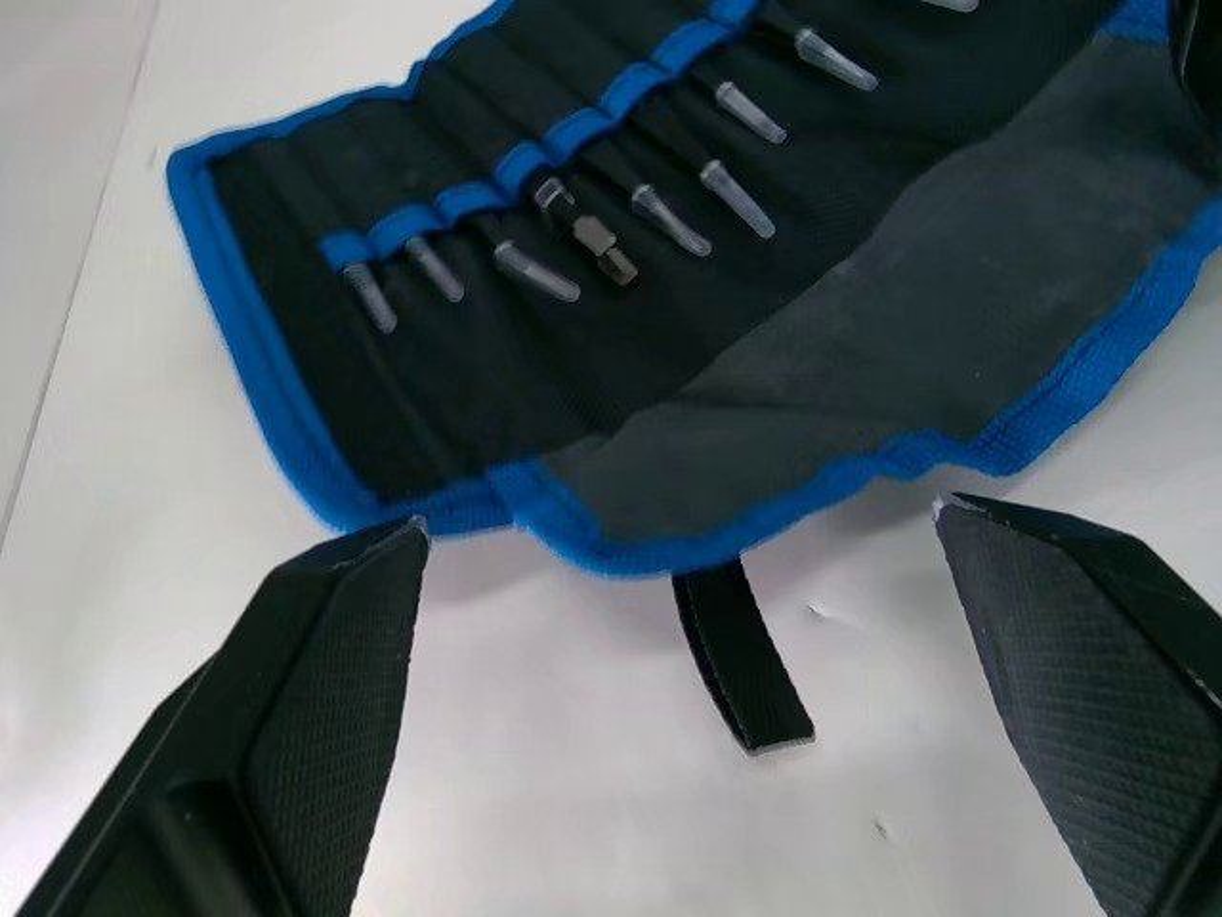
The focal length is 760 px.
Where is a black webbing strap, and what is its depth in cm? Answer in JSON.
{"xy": [739, 667], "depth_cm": 12.8}
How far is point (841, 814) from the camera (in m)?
0.11
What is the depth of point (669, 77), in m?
0.19
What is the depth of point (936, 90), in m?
0.17
